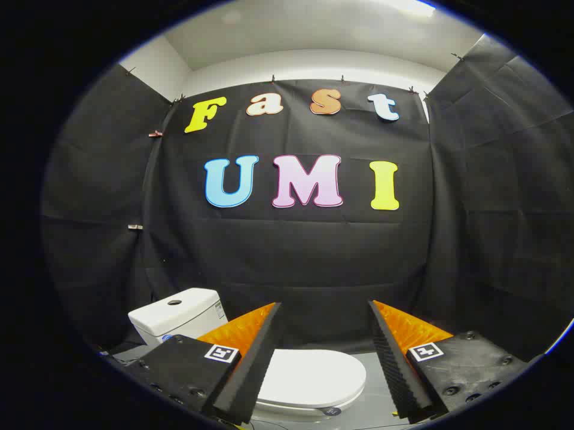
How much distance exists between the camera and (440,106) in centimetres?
71.6

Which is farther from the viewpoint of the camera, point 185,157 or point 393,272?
point 185,157

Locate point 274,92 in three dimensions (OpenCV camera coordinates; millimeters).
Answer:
(-143, -993, 1133)

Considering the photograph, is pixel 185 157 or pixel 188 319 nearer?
pixel 188 319

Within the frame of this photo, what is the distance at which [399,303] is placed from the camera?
896 millimetres

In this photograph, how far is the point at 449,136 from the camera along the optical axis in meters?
0.704

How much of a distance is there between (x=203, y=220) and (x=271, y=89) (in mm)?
1113

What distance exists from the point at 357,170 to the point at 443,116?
2.240 feet

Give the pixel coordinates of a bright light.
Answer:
[411, 5]

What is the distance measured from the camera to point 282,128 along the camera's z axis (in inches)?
42.19

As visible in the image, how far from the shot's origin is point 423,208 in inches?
35.11

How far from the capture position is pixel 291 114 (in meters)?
1.076

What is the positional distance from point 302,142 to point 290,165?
18.0 cm

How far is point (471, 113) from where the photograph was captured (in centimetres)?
50.1

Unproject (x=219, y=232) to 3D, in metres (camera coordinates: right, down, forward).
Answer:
(-0.359, 0.098, 0.994)

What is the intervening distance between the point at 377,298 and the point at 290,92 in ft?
5.231

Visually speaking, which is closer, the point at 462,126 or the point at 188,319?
the point at 188,319

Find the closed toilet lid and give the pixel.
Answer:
(312, 378)

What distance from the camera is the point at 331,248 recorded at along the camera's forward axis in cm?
94.0
